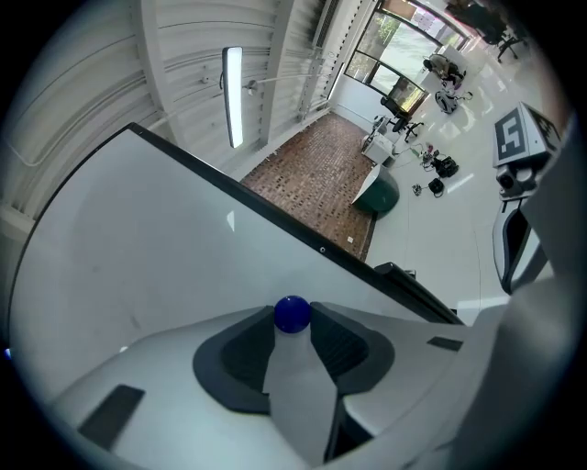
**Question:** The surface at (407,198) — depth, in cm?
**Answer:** Around 215.6 centimeters.

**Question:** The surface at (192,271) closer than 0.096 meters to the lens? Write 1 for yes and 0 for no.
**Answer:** 0

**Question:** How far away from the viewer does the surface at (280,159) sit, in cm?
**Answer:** Around 304.1 centimeters.

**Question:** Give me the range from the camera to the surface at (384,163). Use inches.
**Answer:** Around 148.8 inches.

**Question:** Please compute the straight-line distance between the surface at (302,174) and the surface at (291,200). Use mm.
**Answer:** Around 770 millimeters.

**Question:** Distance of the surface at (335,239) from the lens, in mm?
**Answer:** Around 2589 millimeters.

